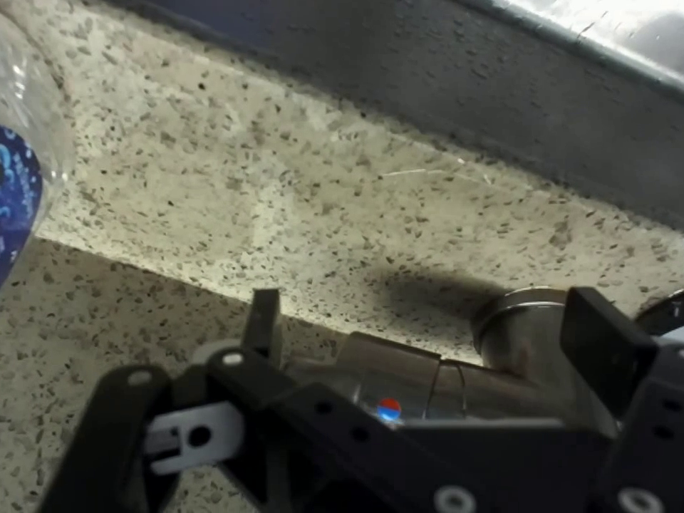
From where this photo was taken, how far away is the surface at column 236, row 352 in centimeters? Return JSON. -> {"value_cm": 11.5}
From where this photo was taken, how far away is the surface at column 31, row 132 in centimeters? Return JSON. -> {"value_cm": 17.2}
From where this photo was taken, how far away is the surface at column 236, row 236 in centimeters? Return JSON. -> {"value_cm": 22.8}
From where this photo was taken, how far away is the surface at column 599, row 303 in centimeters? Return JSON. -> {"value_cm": 14.6}
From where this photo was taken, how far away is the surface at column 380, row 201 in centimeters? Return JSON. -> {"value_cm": 20.7}
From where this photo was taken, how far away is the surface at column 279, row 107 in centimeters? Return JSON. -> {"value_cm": 18.2}
